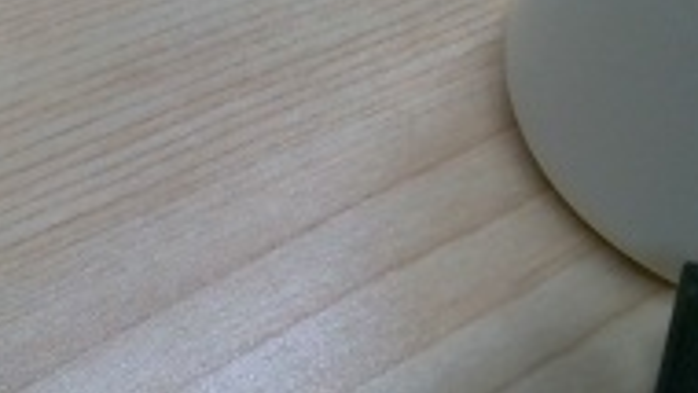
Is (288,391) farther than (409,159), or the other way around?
(409,159)

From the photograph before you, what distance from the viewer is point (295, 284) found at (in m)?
0.108

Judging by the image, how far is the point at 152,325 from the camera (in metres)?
0.101

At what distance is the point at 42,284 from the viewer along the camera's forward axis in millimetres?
101

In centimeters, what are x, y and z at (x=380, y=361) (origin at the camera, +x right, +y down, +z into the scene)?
(0.4, 2.2, 10.5)

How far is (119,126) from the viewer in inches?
4.53

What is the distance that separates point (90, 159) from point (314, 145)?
0.033m

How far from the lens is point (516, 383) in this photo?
0.108 meters

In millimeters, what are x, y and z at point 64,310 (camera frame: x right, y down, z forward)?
(-37, 15, 99)

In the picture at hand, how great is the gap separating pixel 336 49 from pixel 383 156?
0.020 metres

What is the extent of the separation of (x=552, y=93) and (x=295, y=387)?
54mm

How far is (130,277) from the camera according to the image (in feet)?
0.340

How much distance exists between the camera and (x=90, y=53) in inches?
4.75

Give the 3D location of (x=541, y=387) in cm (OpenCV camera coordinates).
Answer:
(2.4, 2.5, 10.8)

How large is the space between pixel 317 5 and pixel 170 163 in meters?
0.038

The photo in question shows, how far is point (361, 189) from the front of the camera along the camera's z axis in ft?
0.386

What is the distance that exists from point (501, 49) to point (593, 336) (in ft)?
0.159

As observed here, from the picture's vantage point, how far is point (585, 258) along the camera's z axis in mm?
119
